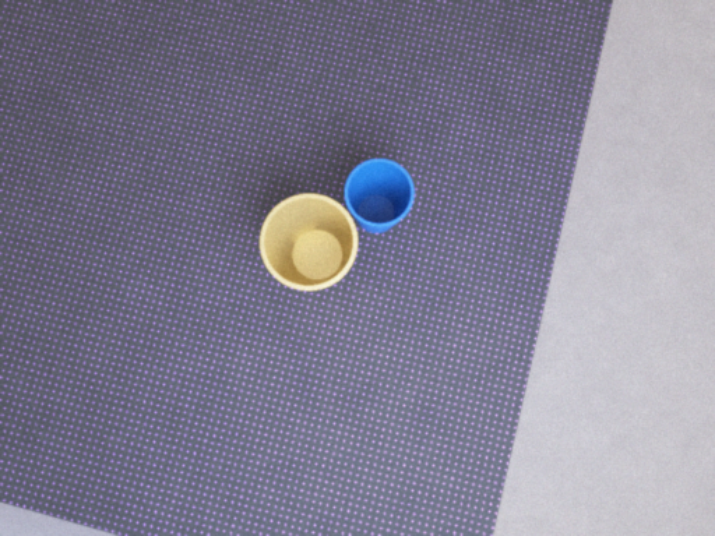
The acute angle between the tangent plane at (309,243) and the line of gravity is 90 deg.
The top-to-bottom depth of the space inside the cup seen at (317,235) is 10.3 centimetres.
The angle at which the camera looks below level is 84 deg.
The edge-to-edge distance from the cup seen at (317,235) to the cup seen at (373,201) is 0.5 centimetres.
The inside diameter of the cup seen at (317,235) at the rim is 9.2 centimetres.
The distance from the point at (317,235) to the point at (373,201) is 8.2 centimetres.
